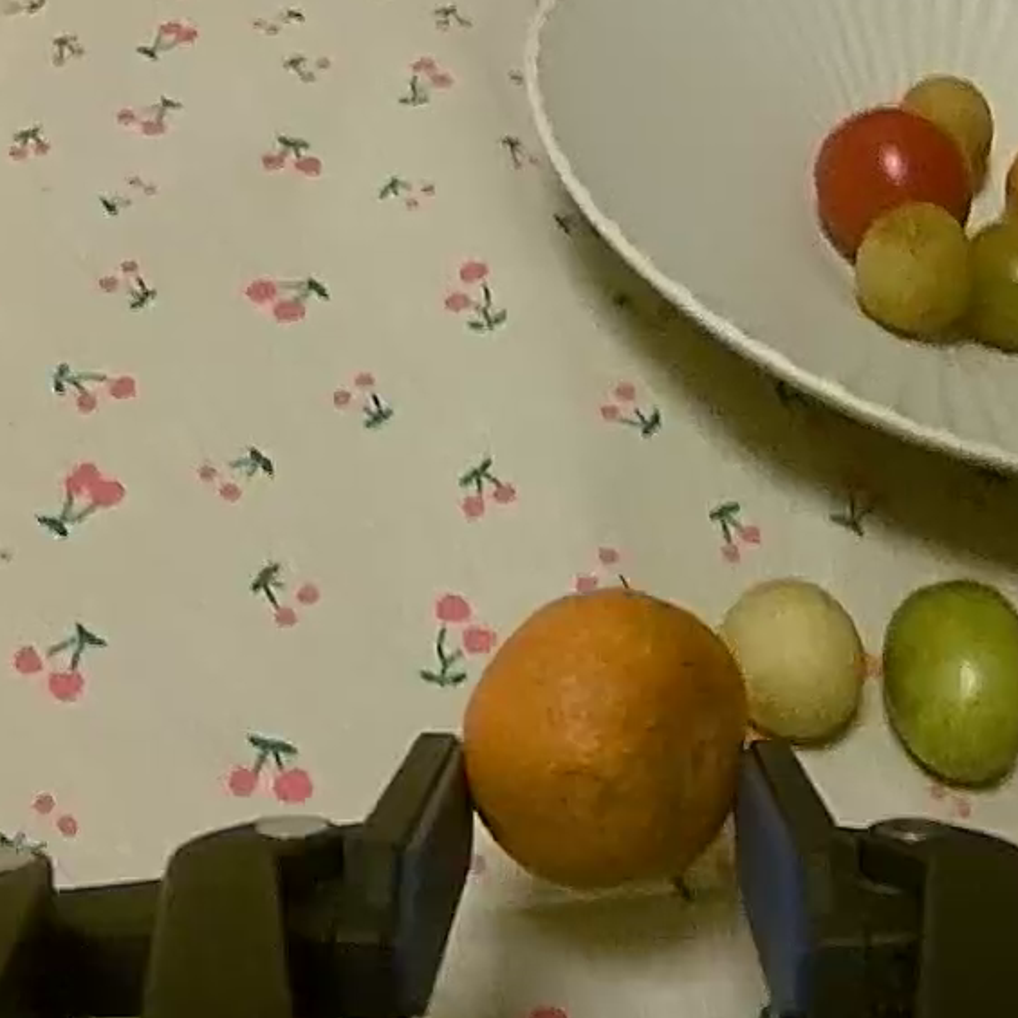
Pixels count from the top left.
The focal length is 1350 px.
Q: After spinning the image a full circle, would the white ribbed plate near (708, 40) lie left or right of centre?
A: Right.
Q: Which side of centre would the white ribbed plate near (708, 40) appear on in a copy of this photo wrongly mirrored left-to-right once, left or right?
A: Left.
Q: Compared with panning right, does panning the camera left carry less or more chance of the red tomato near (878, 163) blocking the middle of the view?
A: Less.
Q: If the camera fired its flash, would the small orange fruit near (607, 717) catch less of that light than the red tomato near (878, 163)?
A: No.
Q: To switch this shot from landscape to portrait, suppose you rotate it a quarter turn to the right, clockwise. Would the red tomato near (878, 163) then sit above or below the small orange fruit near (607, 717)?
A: Below.
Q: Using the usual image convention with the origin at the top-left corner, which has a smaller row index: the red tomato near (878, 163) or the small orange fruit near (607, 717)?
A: The red tomato.
